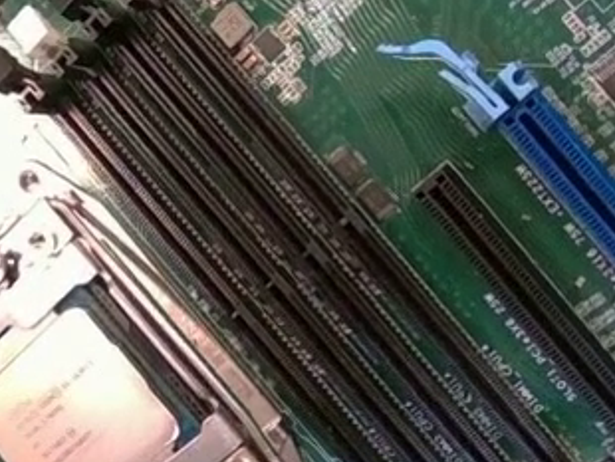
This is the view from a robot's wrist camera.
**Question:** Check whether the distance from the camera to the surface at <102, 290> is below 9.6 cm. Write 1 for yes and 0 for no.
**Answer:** 0

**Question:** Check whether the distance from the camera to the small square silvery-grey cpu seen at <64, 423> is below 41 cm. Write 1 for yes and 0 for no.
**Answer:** 1

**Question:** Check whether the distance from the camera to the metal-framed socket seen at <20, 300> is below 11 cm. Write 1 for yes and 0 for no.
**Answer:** 0

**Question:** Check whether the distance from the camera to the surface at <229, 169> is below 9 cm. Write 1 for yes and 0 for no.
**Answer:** 0

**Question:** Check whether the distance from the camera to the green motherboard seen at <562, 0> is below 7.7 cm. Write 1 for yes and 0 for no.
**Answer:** 0

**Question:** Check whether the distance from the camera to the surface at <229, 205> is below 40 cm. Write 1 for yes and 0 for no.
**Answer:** 1

